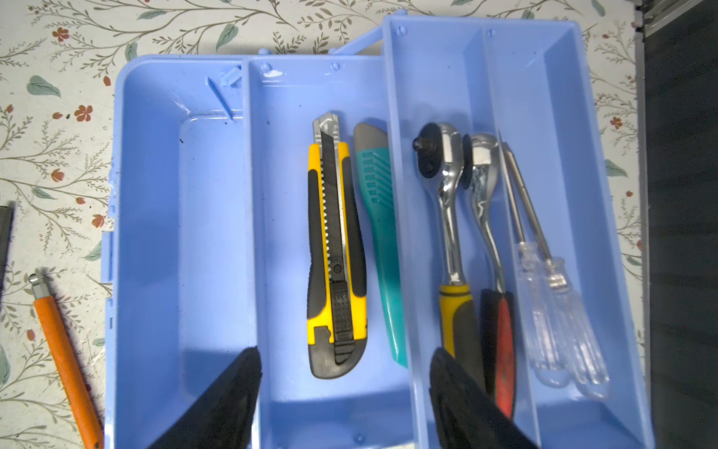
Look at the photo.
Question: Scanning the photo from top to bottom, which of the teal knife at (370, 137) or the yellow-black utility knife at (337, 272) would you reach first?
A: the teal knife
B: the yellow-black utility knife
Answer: A

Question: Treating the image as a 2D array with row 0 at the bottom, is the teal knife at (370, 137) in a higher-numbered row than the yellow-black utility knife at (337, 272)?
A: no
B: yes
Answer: B

